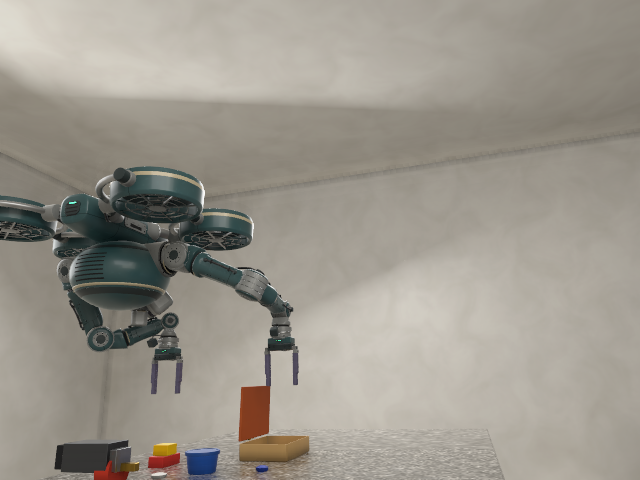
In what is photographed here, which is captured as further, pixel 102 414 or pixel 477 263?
pixel 102 414

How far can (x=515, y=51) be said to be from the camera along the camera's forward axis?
3012mm

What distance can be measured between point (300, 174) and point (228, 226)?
330.5cm

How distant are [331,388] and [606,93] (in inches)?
127.60

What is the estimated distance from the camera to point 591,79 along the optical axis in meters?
3.326

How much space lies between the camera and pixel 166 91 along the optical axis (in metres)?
3.307

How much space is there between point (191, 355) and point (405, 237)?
2.423 metres

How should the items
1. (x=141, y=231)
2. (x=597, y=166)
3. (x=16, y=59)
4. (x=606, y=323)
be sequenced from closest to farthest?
(x=141, y=231) → (x=16, y=59) → (x=606, y=323) → (x=597, y=166)

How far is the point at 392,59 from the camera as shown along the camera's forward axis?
10.008 ft

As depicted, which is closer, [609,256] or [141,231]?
[141,231]

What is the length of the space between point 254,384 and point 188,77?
9.173 feet

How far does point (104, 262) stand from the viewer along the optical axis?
4.360 feet

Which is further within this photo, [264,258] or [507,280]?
[264,258]

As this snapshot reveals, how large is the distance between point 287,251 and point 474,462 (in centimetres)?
355.2

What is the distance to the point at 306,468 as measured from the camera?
1299mm

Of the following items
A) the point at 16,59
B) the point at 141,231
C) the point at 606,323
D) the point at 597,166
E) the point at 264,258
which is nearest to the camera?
the point at 141,231

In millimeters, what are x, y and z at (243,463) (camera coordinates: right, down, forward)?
(-228, 667, 1412)

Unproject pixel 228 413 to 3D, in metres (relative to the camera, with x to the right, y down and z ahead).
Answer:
(-0.866, 1.642, 4.475)

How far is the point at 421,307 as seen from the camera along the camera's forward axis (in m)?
4.216

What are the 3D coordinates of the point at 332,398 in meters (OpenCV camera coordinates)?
(0.112, 1.418, 4.231)

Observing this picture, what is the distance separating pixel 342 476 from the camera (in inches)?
46.29

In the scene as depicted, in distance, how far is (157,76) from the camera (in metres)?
3.143

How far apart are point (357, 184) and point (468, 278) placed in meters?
1.404
